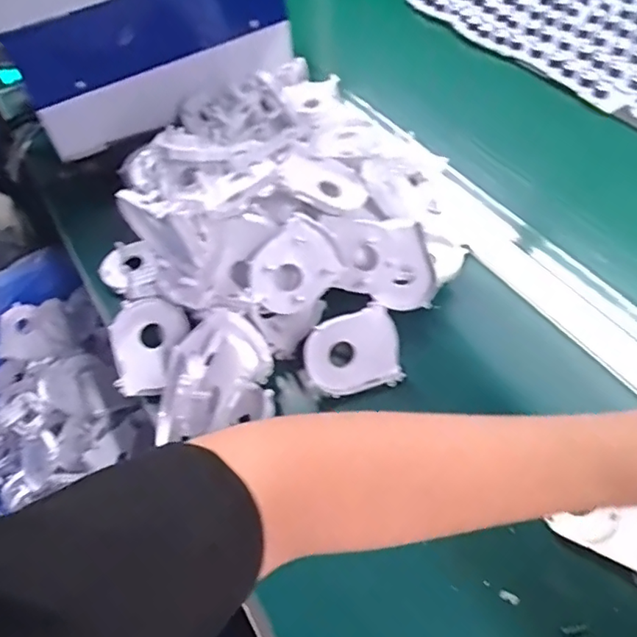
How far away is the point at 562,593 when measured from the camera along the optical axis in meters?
0.366

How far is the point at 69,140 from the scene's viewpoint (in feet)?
2.074

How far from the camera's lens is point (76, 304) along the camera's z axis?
769mm

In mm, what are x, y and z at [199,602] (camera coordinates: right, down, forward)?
(-50, 119, 227)

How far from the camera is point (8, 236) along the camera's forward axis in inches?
38.43

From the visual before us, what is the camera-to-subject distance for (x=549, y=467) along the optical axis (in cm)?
27.2

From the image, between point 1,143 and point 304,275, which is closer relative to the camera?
point 304,275

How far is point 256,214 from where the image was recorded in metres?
0.477

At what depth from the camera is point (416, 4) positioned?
0.838m

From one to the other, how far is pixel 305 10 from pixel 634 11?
2.463 ft

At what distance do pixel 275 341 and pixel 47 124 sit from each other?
0.371m

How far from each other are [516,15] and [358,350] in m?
0.635

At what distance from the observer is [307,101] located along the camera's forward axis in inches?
26.65

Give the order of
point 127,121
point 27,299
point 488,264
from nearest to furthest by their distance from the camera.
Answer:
1. point 488,264
2. point 127,121
3. point 27,299

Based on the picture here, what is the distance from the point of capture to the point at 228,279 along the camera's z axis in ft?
1.533

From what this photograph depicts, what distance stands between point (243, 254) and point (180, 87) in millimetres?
306

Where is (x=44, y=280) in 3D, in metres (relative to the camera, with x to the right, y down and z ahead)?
(-0.399, -0.055, 0.789)

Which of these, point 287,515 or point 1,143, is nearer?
point 287,515

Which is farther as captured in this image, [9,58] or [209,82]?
[209,82]

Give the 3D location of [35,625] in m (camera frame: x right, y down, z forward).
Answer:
(-0.092, 0.100, 0.177)

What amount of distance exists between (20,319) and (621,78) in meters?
0.890

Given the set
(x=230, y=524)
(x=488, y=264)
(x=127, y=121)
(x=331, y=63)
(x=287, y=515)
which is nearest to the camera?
(x=230, y=524)

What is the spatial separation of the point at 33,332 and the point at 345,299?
1.692 ft
